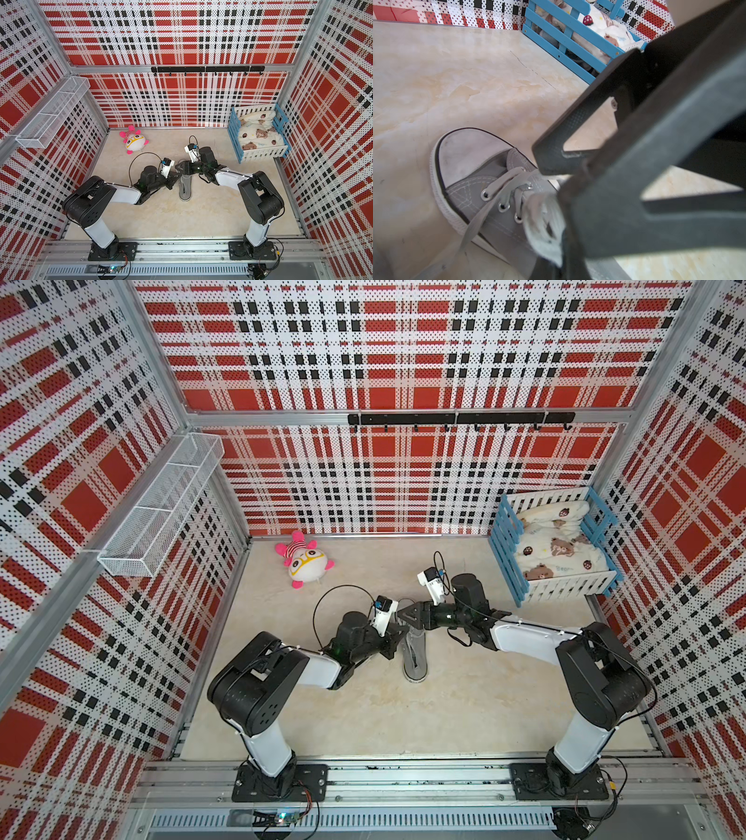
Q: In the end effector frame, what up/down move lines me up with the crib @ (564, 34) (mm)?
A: Up: 128 mm.
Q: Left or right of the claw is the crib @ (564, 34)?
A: Right.
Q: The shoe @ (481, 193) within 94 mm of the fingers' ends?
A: Yep.
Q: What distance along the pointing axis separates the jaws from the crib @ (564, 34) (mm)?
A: 408 mm.
